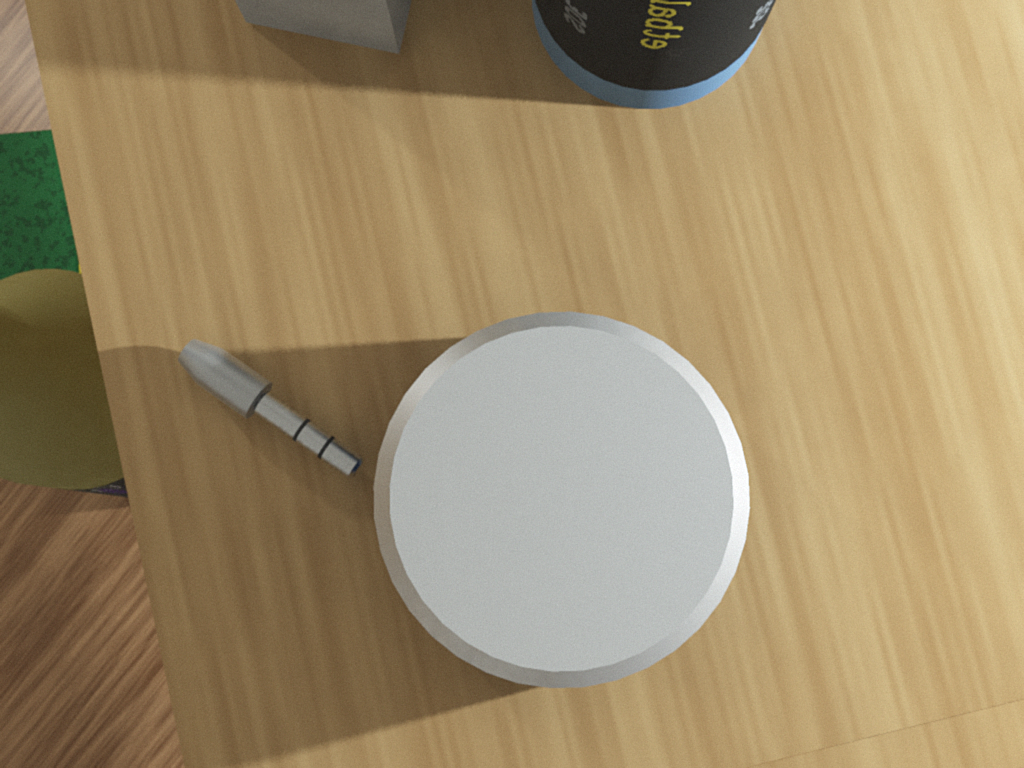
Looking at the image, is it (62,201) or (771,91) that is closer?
(771,91)

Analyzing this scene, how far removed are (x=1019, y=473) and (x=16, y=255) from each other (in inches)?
18.83

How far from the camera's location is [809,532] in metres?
0.346

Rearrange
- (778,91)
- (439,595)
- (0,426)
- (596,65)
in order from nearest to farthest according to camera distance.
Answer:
(439,595) → (596,65) → (778,91) → (0,426)

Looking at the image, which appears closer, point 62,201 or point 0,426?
point 0,426

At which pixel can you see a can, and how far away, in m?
(561,499), 0.312 m

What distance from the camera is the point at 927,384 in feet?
1.147

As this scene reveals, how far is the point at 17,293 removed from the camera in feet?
1.488

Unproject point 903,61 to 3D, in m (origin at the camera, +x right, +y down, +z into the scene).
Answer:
(0.101, -0.083, 0.359)

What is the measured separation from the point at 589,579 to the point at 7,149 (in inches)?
18.09

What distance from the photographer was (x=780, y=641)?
0.343 m

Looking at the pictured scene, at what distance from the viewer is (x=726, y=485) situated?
31.2 centimetres

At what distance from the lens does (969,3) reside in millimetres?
361

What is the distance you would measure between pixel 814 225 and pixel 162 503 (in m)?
0.178

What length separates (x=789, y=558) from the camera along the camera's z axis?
0.345 metres

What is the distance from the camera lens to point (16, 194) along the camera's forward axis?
2.155 ft

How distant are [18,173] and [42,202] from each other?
0.018 meters

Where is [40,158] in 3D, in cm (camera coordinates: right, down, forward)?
(-22.2, -10.6, 65.9)
